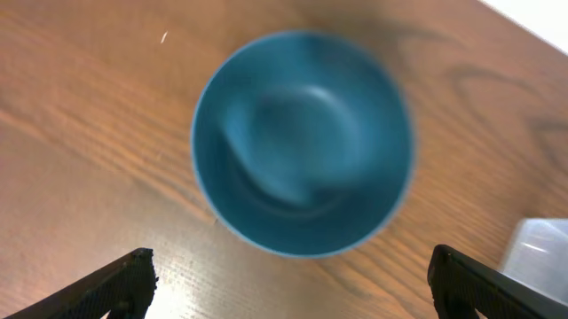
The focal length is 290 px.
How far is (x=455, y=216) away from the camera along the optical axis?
29.6 centimetres

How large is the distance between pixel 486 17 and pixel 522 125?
0.129 meters

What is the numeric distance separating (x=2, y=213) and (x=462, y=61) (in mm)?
459

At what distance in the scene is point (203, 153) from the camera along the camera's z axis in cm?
21.5

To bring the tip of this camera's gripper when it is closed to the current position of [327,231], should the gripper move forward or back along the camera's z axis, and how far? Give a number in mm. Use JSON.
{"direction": "forward", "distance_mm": 148}

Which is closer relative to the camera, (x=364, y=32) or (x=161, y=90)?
(x=161, y=90)

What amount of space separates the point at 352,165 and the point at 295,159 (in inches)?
2.23

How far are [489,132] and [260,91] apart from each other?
0.251m

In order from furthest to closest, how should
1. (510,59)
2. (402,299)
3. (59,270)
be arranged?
(510,59)
(402,299)
(59,270)

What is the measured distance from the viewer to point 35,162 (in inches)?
9.46

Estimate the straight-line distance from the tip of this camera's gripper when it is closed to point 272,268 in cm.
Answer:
18.0

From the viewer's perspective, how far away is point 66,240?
0.239m

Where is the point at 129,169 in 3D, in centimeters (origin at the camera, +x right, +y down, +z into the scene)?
(-13.8, 0.8, 25.1)

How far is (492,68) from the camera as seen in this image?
0.318 meters

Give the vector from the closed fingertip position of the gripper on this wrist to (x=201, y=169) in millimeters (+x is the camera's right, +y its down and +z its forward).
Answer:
(-60, -27, 111)

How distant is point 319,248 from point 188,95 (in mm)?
178

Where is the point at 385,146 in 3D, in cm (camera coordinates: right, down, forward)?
(8.9, -1.2, 25.7)

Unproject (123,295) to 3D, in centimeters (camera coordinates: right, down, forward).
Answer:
(-4.6, 3.8, 8.0)

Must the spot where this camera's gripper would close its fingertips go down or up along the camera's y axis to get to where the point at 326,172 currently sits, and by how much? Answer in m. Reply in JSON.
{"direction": "up", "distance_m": 0.022}

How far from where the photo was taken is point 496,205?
11.97 inches

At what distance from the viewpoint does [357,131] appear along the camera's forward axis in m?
0.282

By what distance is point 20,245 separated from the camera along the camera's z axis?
233 mm

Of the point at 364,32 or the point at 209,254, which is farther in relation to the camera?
the point at 364,32

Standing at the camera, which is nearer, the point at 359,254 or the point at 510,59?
the point at 359,254

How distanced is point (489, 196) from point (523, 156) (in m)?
0.063

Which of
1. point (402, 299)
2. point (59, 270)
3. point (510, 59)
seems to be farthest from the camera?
point (510, 59)

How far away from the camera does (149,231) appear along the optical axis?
0.249m
